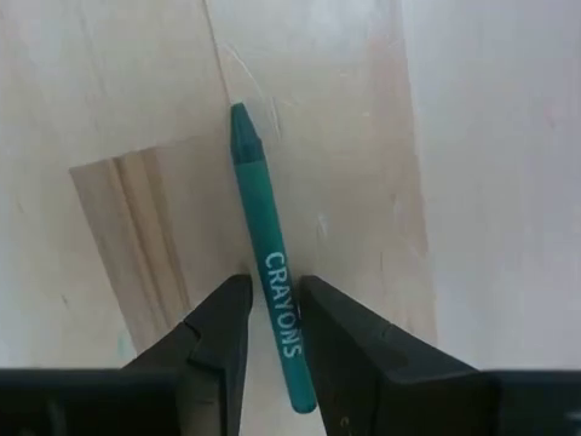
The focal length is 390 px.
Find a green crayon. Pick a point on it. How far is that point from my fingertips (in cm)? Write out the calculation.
Where the fingertips would meet: pixel (273, 288), depth ≈ 10.9 cm
Green crayon: pixel (263, 230), depth ≈ 9.9 cm
Forward = object depth − fingertip depth = 9.9 − 10.9 = -1.0 cm
Right of the fingertips ≈ -0.3 cm
Down from the fingertips ≈ -1.6 cm
Straight-line distance = √(forward² + right² + down²) = √((-1.0)² + (-0.3)² + (-1.6)²) = 1.9 cm
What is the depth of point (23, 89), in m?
0.093
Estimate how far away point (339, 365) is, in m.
0.074
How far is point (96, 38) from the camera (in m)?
0.090
